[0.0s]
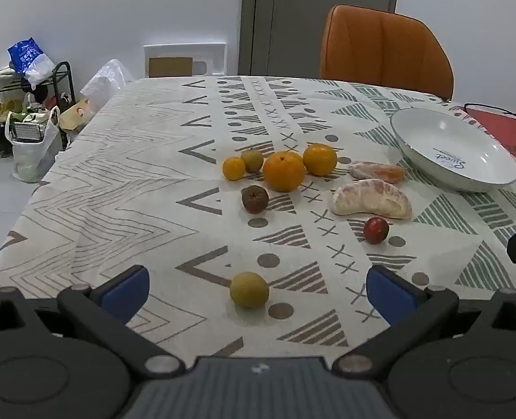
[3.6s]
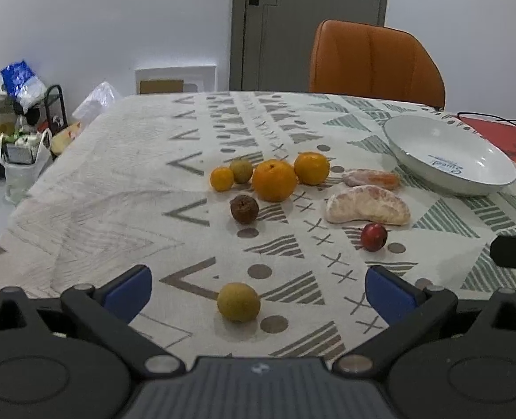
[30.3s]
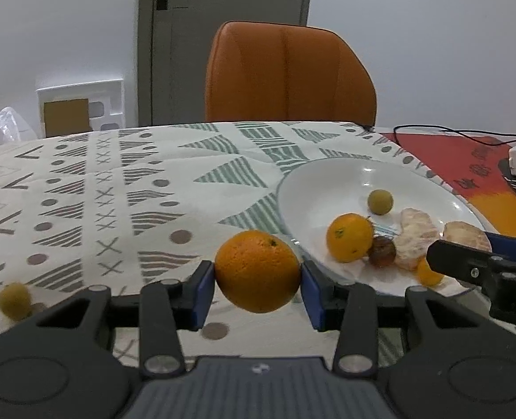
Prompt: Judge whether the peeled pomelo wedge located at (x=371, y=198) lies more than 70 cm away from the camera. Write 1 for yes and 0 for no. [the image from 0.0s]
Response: 0

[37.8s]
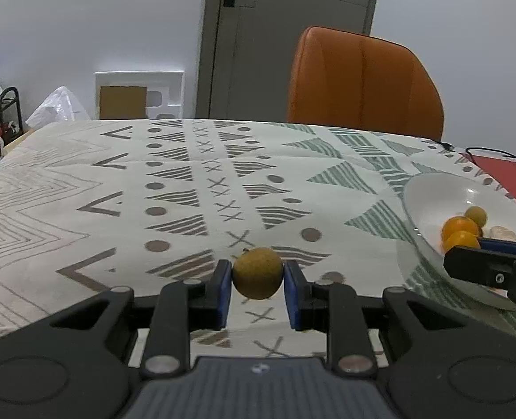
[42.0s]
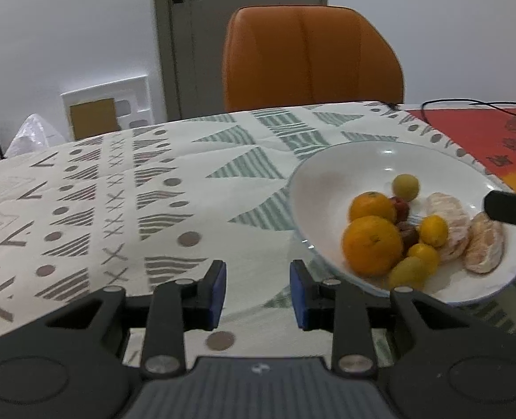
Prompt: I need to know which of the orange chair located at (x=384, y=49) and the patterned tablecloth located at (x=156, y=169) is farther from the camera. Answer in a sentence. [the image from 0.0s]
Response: Of the pair the orange chair located at (x=384, y=49) and the patterned tablecloth located at (x=156, y=169), the one farther out is the orange chair.

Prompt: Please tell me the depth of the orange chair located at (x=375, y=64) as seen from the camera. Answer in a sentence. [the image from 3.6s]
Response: In camera coordinates, the orange chair located at (x=375, y=64) has a depth of 87.8 cm.

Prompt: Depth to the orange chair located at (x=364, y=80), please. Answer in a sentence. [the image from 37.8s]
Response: Measured from the camera, the orange chair located at (x=364, y=80) is 76.1 cm away.

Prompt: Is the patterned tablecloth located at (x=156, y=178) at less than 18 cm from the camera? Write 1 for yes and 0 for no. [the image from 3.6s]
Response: 0

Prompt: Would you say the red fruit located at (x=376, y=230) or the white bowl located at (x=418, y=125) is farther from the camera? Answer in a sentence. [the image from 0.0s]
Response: Between the white bowl located at (x=418, y=125) and the red fruit located at (x=376, y=230), the one that lies farther from the camera is the white bowl.

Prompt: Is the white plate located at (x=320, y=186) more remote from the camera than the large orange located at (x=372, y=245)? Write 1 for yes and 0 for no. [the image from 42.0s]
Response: 1

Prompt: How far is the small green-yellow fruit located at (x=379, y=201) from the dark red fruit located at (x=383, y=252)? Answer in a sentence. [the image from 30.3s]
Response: A string stretched from the small green-yellow fruit located at (x=379, y=201) to the dark red fruit located at (x=383, y=252) would measure 8.2 cm.

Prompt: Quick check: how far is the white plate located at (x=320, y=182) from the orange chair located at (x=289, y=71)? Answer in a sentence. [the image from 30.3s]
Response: Measured in 3D, the distance from the white plate located at (x=320, y=182) to the orange chair located at (x=289, y=71) is 54.7 cm.

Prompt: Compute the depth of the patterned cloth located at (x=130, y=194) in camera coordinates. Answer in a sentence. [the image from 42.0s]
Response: Seen from the camera, the patterned cloth located at (x=130, y=194) lies at a depth of 31.6 cm.

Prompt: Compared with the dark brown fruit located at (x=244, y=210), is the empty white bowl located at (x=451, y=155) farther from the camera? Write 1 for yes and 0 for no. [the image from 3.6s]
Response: 1

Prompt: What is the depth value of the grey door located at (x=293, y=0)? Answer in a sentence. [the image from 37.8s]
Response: The distance between the lens and the grey door located at (x=293, y=0) is 138.1 cm.

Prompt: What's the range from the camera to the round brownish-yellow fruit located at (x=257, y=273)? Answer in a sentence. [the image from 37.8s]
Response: In camera coordinates, the round brownish-yellow fruit located at (x=257, y=273) has a depth of 13.9 cm.

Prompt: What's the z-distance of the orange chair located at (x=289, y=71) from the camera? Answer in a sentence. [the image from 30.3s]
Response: The distance from the camera to the orange chair located at (x=289, y=71) is 77.4 cm.

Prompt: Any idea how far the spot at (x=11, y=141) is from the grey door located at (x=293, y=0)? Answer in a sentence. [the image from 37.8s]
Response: Taking depth into account, the spot at (x=11, y=141) and the grey door located at (x=293, y=0) are 160.0 cm apart.

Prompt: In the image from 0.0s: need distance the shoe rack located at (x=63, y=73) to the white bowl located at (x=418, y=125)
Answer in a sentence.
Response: Between the shoe rack located at (x=63, y=73) and the white bowl located at (x=418, y=125), the distance is 182.8 cm.

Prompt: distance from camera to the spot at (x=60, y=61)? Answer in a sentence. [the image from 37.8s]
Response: Along the camera's viewing axis, the spot at (x=60, y=61) is 131.0 cm out.

